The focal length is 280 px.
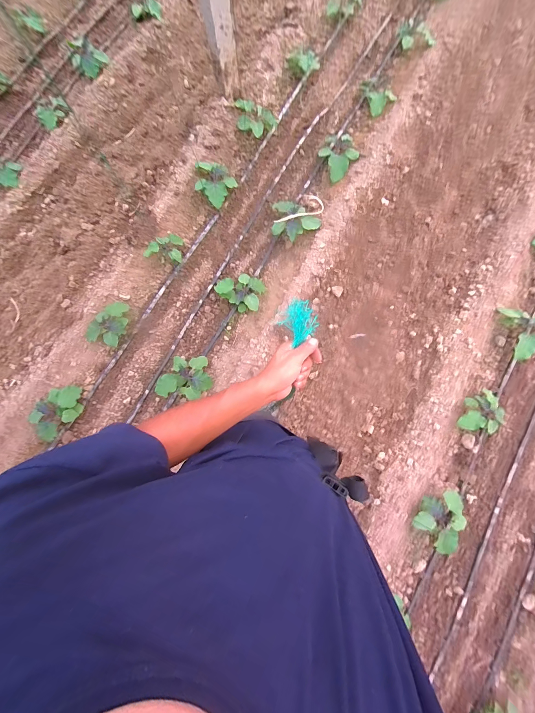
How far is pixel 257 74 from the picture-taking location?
6.124ft

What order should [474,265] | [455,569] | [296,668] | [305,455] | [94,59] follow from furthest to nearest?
[94,59], [474,265], [455,569], [305,455], [296,668]

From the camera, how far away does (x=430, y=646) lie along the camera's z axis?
131.9 cm

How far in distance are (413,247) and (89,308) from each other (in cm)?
187.3

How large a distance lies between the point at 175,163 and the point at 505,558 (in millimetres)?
2821

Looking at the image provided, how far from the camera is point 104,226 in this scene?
5.645ft

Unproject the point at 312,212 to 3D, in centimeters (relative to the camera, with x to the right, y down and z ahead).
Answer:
(26.3, -85.2, 166.3)

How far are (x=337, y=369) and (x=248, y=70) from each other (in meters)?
2.043

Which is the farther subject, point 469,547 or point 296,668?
point 469,547

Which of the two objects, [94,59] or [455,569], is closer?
[455,569]

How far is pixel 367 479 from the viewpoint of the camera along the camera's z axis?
139.4 centimetres

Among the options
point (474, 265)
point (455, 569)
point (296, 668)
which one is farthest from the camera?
point (474, 265)

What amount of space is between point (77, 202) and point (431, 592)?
2894mm

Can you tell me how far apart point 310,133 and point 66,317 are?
1.889m

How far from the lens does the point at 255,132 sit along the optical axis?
5.605ft

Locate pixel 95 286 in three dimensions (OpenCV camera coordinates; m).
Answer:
(-0.988, -0.404, 1.622)

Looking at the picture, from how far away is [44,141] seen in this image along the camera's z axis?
5.781ft

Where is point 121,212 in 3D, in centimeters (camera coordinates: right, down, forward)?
(-90.6, -89.6, 175.5)

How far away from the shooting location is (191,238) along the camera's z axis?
1.752 m

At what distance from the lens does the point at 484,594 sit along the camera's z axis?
53.77 inches

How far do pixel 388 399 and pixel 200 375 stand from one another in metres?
0.990

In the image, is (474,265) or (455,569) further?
(474,265)

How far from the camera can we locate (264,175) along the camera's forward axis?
5.949 ft
